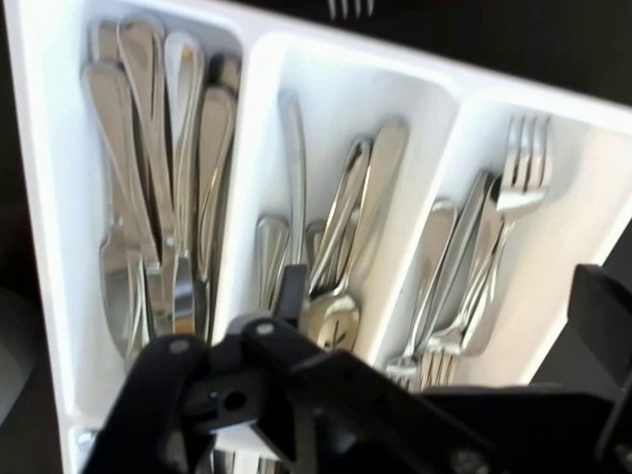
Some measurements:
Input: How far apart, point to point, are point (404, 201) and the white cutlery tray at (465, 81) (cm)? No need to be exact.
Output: 8
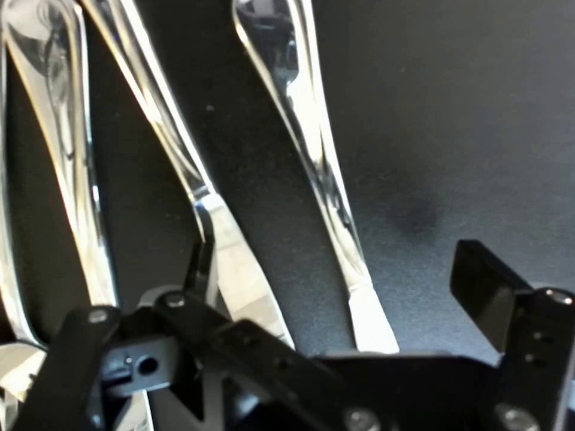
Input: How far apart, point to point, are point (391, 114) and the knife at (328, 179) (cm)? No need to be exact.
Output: 3
